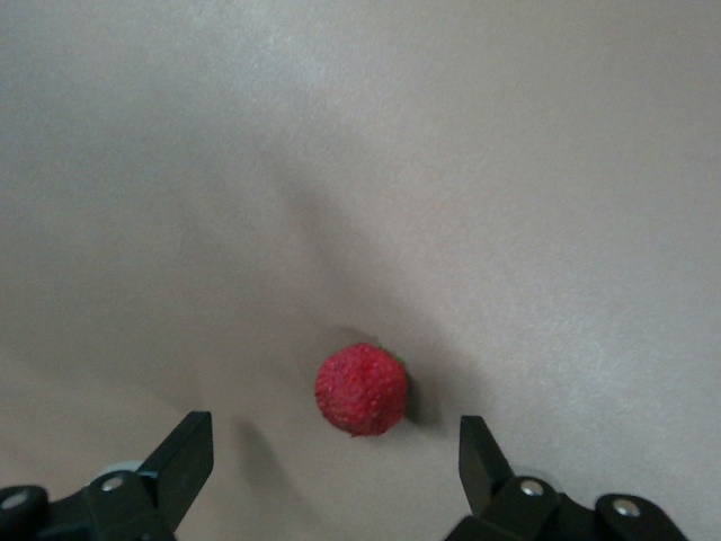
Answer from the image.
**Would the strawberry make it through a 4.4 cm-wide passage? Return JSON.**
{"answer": true}

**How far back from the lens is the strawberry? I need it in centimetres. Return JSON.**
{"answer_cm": 14.1}

